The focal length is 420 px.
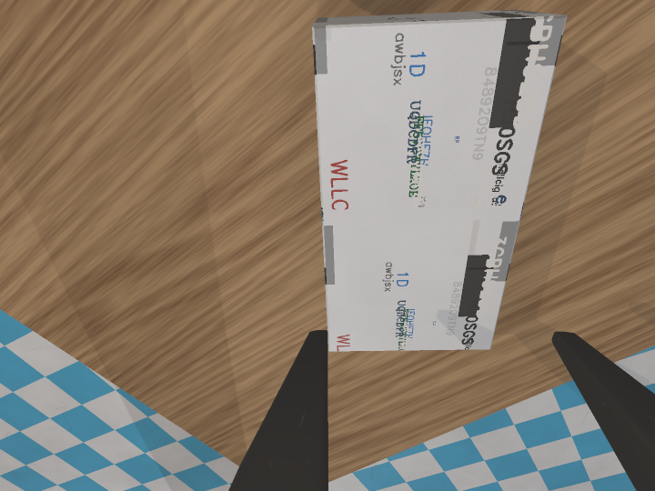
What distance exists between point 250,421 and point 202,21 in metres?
0.282

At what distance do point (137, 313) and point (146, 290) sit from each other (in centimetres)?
2.2

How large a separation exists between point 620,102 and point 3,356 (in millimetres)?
417

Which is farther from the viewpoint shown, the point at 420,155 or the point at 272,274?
the point at 272,274

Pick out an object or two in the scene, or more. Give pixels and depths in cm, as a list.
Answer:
- box (426,169): 16.8 cm

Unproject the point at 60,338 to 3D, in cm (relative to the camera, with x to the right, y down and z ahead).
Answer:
(-18.5, 6.5, 28.9)

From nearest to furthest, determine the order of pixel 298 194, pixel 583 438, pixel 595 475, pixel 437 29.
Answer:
pixel 437 29 < pixel 298 194 < pixel 583 438 < pixel 595 475

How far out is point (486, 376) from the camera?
301 mm

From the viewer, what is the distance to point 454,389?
309 mm

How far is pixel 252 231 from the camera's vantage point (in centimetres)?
24.2

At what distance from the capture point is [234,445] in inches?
13.78

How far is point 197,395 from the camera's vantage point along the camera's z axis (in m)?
0.318

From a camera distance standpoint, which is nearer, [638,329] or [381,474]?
[638,329]

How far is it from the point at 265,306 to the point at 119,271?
0.092 meters

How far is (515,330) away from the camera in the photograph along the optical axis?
0.910ft

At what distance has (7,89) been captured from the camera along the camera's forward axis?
0.203 metres

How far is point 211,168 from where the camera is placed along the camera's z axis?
222 mm

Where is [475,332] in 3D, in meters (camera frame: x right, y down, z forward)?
(0.075, 0.044, 0.213)
